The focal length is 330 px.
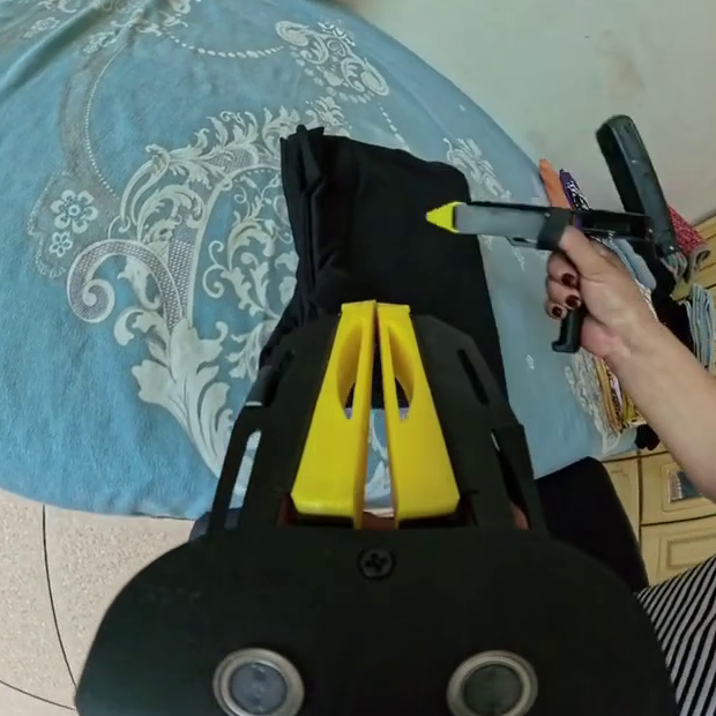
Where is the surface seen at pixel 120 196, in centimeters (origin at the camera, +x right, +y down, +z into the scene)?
(-26.8, -16.9, 27.5)

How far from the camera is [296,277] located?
14.96 inches

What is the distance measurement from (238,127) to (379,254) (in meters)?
0.29

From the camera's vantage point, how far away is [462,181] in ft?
2.01

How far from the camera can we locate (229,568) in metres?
0.05

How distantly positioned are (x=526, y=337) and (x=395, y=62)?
915 millimetres

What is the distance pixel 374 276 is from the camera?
17.94 inches

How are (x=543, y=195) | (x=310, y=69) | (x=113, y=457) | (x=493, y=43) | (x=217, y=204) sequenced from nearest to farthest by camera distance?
(x=113, y=457) < (x=217, y=204) < (x=310, y=69) < (x=493, y=43) < (x=543, y=195)

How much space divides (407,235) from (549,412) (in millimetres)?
527

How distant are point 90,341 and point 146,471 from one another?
0.417 ft

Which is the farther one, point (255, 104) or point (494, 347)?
point (494, 347)

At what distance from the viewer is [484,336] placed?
22.95 inches

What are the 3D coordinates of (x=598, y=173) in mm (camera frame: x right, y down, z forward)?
(1356, -994, 1305)

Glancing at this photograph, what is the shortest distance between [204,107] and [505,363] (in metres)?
0.70

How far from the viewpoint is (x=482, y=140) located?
3.058 feet

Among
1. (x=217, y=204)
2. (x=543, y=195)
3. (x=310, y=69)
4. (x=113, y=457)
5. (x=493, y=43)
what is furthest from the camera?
(x=543, y=195)

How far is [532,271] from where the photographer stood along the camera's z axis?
0.84m

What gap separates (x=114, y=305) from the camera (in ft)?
0.85

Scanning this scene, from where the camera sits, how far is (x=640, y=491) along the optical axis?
1745 mm

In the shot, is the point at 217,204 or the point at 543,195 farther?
the point at 543,195

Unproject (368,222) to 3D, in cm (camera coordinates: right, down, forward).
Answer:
(1.6, -21.0, 47.3)

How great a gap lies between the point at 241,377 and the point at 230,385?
0.01 m
